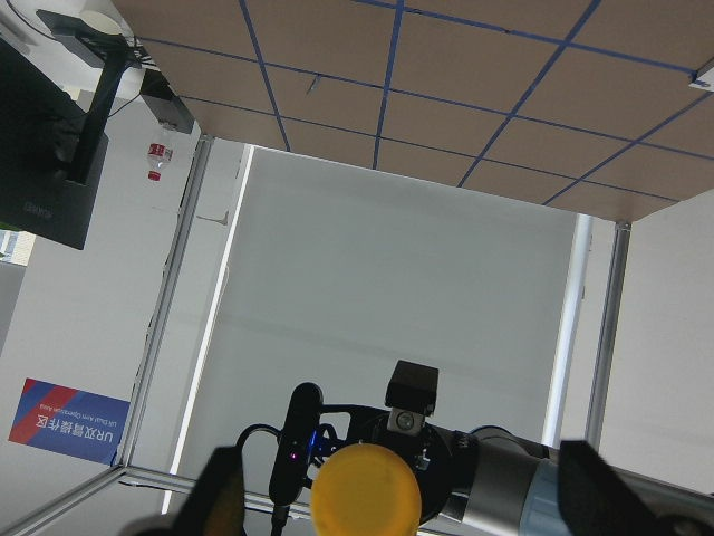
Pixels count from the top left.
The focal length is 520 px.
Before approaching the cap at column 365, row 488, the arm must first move 1.0 cm left and 2.7 cm down.
